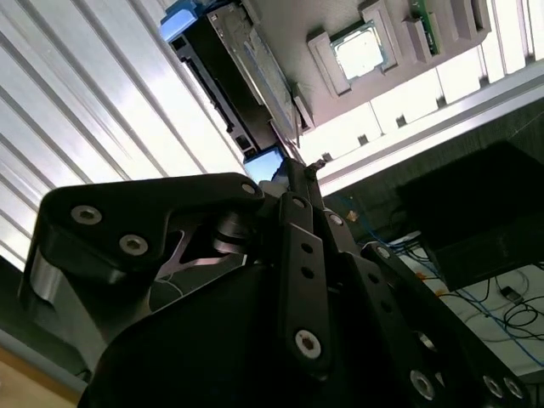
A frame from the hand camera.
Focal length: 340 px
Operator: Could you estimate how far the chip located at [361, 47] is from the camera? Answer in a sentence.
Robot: The chip located at [361, 47] sits 272 mm from the camera.
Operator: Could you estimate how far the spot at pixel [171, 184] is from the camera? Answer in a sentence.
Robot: The spot at pixel [171, 184] sits 97 mm from the camera.
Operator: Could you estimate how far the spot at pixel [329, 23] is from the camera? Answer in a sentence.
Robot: The spot at pixel [329, 23] sits 275 mm from the camera.
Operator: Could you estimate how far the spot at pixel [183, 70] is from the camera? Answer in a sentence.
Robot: The spot at pixel [183, 70] sits 303 mm from the camera.
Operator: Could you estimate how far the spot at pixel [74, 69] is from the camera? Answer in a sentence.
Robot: The spot at pixel [74, 69] sits 302 mm from the camera.
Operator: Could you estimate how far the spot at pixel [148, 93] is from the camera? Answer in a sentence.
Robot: The spot at pixel [148, 93] sits 314 mm from the camera.
